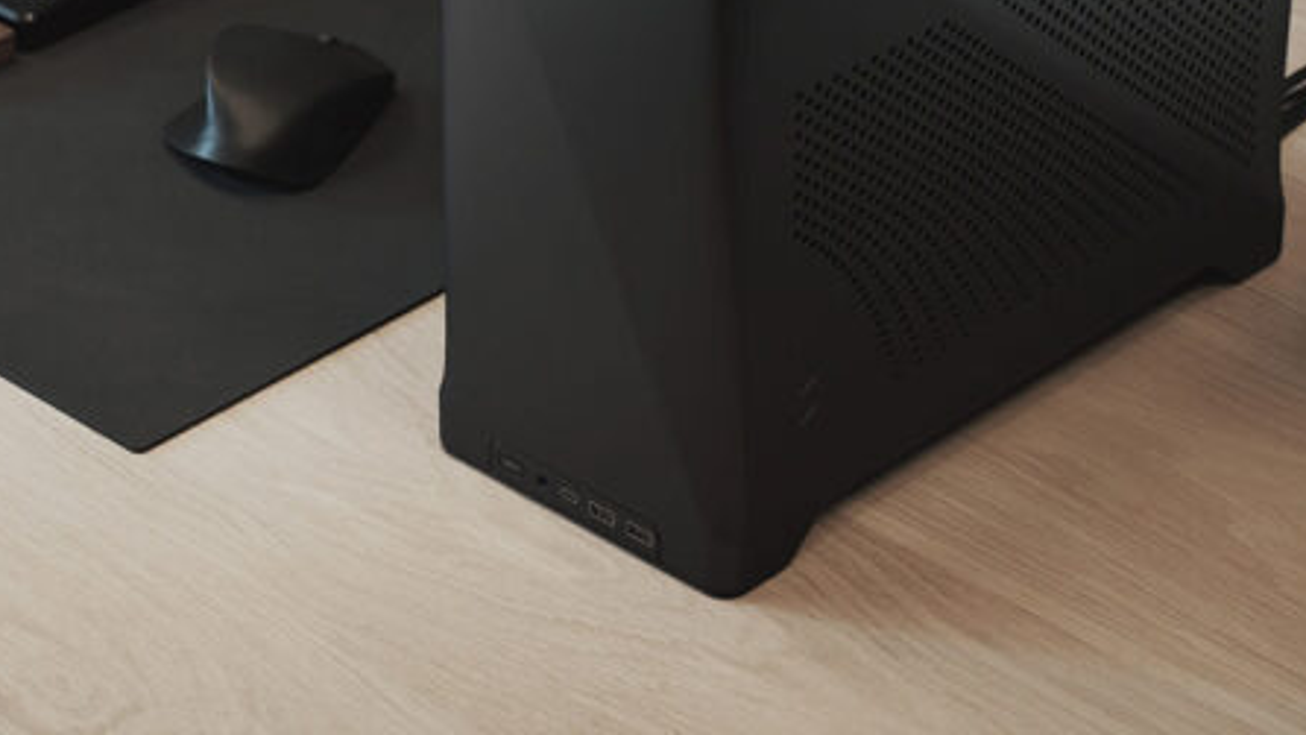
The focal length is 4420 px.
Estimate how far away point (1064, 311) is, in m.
1.840
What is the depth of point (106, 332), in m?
1.869
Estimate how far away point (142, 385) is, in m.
1.841
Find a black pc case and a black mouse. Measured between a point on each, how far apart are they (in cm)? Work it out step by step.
Black pc case: pixel (862, 16), depth ≈ 168.8 cm
Black mouse: pixel (282, 106), depth ≈ 194.7 cm
Gap in the image plane ≈ 24.4 cm
Depth gap = 194.7 - 168.8 = 25.9 cm
Distance = sqrt(gap in the image plane^2 + depth gap^2) = sqrt(24.4^2 + 25.9^2) = 35.6 cm
